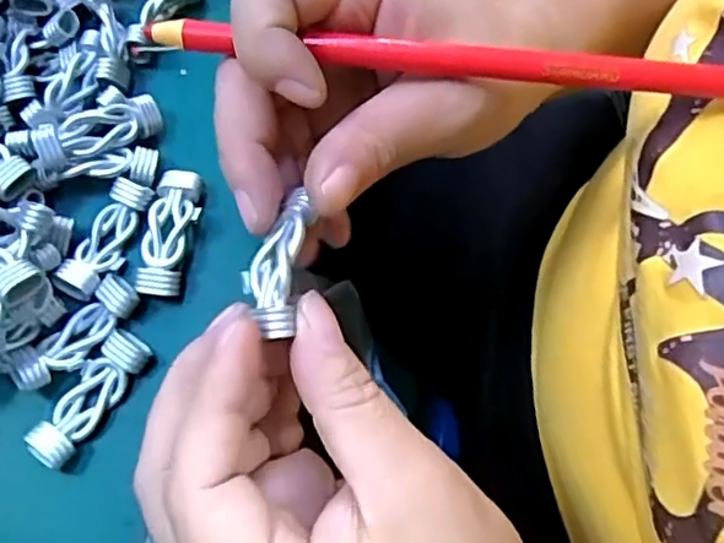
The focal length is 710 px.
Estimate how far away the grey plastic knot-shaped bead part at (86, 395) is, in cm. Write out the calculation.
Edge pixels: (139, 338), (38, 461)
True size ≈ 5.1 cm
Size in pixels = √((139 - 38)² + (461 - 338)²) = 159 px
Distance from the camera = focal length · true size / size in pixels = 710 · 5.1 / 159 = 22.8 cm
